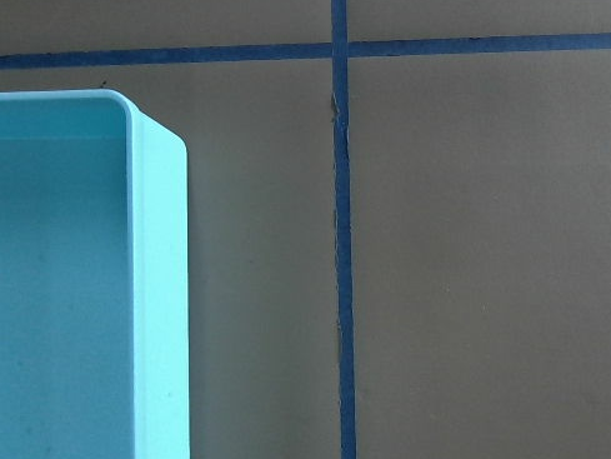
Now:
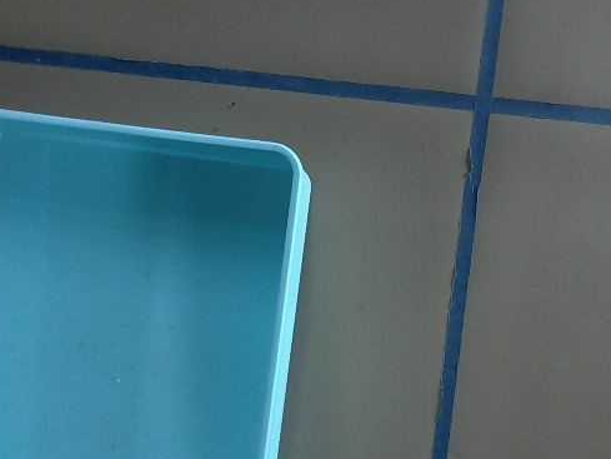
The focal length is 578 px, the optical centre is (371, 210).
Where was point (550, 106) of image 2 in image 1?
[403, 43]
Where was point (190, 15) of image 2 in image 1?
[53, 6]
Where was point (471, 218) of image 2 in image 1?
[344, 159]
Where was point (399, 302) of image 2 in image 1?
[287, 250]
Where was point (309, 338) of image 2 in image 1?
[205, 297]
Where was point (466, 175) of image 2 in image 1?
[334, 119]
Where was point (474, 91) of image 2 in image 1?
[329, 39]
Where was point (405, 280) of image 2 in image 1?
[290, 228]
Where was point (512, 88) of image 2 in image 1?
[365, 31]
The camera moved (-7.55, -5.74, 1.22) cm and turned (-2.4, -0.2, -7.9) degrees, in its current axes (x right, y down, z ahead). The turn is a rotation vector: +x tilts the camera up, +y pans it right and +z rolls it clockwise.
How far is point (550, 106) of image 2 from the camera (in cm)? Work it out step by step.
Same point in image 1: (403, 43)
Lens distortion: small
With the camera's turn undone = (403, 43) rotated by (2.4, 0.2, 7.9) degrees = (430, 23)
Parallax in x = 430 − 550 = -120 px
Pixels from centre = 430 − 371 = 59 px
Depth = (focal length × move right − pixels from centre × move ahead) ÷ parallax = (578 × (-7.55) − 59 × 1.22) ÷ (-120) = (-4363.9 − 71.98) ÷ (-120) = -4435.88 ÷ (-120) = 37.0 cm
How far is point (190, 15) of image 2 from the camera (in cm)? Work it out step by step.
Same point in image 1: (53, 6)
Lens distortion: small
With the camera's turn undone = (53, 6) rotated by (2.4, 0.2, 7.9) degrees = (83, -64)
Parallax in x = 83 − 190 = -107 px
Pixels from centre = 83 − 371 = -288 px
Depth = (focal length × move right − pixels from centre × move ahead) ÷ parallax = (578 × (-7.55) − (-288) × 1.22) ÷ (-107) = (-4363.9 − (-351.36)) ÷ (-107) = -4012.54 ÷ (-107) = 37.5 cm
